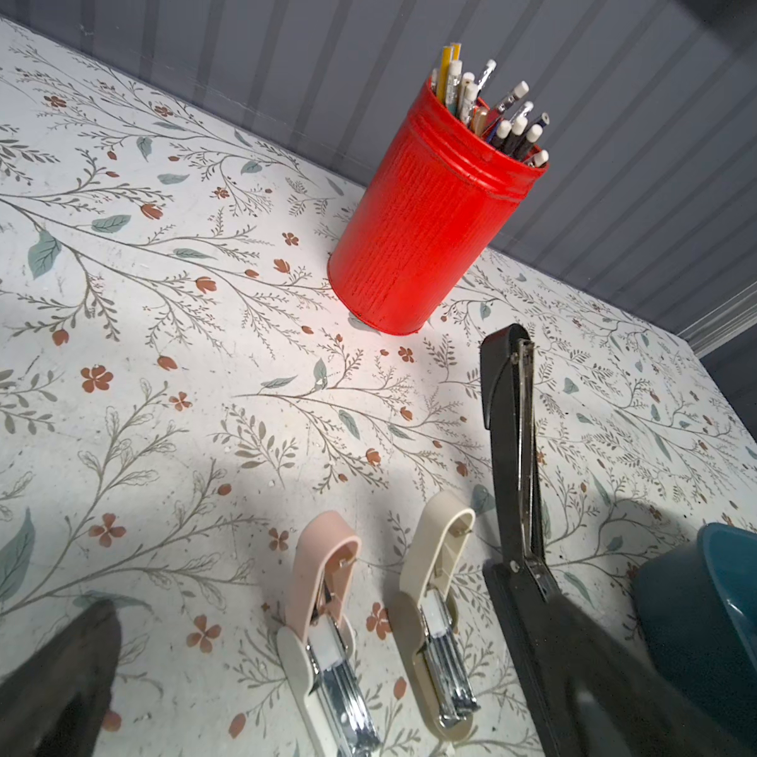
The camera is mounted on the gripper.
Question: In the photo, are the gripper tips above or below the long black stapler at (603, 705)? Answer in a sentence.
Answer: The gripper tips appear above the long black stapler at (603, 705) in the photo.

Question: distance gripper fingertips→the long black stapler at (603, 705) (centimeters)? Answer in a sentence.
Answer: The long black stapler at (603, 705) sits 5.3 cm from the gripper's fingertips.

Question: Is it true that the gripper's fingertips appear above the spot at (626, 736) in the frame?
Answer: Yes.

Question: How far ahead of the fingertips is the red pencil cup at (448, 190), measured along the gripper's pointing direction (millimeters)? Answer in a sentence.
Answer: Along the gripper's pointing direction, the red pencil cup at (448, 190) lies ahead of the fingertips by 240 mm.

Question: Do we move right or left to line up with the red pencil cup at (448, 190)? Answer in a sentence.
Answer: The lateral correction needed for the red pencil cup at (448, 190) is to the right.

